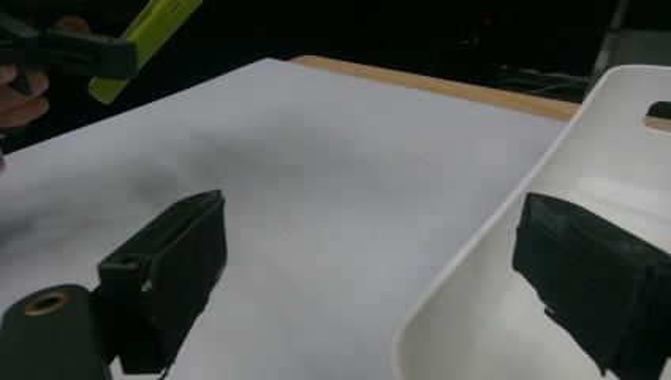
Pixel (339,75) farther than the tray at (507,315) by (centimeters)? About 35.6 centimeters further away.
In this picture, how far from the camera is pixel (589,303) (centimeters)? Approximately 7.0 centimeters.
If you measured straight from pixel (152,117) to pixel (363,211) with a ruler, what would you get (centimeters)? They're about 37.8 centimeters apart.
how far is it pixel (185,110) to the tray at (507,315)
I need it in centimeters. Around 48.3 centimeters.
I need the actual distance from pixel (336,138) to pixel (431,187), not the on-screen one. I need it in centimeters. Somewhere around 13.2 centimeters.
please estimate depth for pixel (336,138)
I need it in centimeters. 38.9 centimeters or so.
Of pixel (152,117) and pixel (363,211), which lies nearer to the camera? Pixel (363,211), it seems.
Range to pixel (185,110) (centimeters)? I'd estimate 50.6 centimeters.
